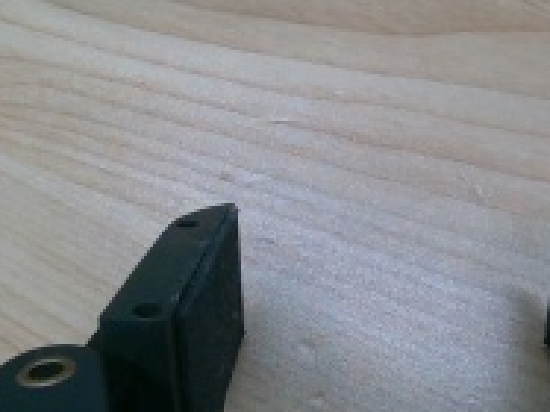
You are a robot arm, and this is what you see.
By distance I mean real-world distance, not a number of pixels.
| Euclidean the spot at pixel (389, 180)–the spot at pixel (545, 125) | 1.4 in |
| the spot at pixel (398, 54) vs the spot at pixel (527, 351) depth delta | 1.5 in |
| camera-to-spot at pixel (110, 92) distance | 5.5 in |
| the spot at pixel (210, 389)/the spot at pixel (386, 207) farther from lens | the spot at pixel (386, 207) |
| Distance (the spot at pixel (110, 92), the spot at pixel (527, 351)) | 3.9 in |
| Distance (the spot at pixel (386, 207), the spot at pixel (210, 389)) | 2.2 in |
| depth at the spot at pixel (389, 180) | 4.8 in |
